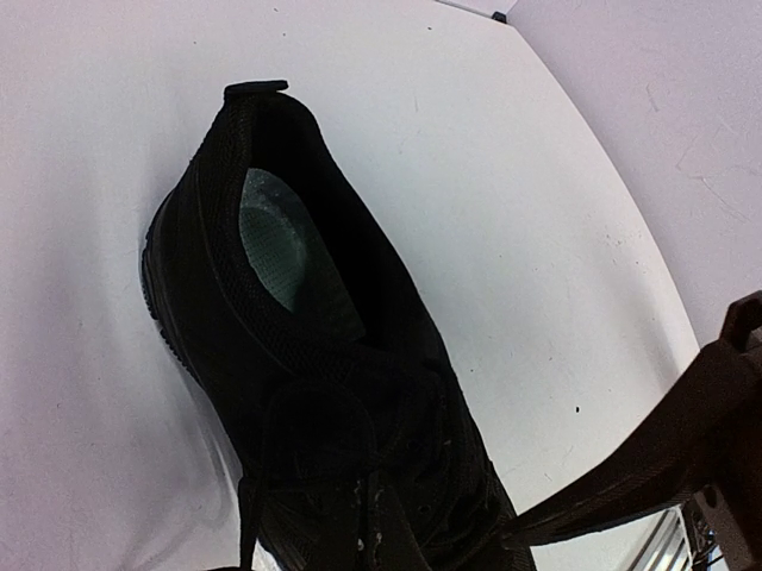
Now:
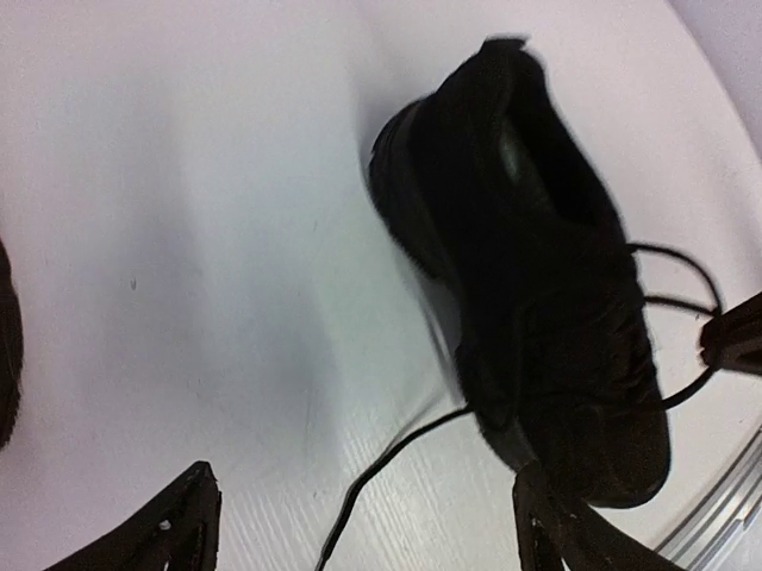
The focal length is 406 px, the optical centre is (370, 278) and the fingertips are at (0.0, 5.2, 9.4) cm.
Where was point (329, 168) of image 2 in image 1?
[103, 257]
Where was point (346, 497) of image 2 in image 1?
out of view
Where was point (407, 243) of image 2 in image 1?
[177, 353]
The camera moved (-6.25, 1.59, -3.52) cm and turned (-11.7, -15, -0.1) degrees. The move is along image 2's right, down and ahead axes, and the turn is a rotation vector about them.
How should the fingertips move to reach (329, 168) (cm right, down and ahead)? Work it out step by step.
Same point in image 1: (103, 257)
Lens distortion: too large to triangulate
Estimated depth ≈ 23.8 cm
Right of the camera ≈ -2.5 cm
Down from the camera ≈ -6.6 cm
Offset = (right, down, depth) − fingertips = (-2.5, -6.6, 23.8) − (0.0, 5.2, 9.4) = (-2.5, -11.8, 14.4) cm
Between the fingers? no
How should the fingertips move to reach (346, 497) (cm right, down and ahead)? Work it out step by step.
Same point in image 1: out of view, so can't triangulate
Estimated depth ≈ 20.0 cm
Right of the camera ≈ -1.4 cm
Down from the camera ≈ 12.0 cm
Offset = (right, down, depth) − fingertips = (-1.4, 12.0, 20.0) − (0.0, 5.2, 9.4) = (-1.4, 6.8, 10.6) cm
Between the fingers? no
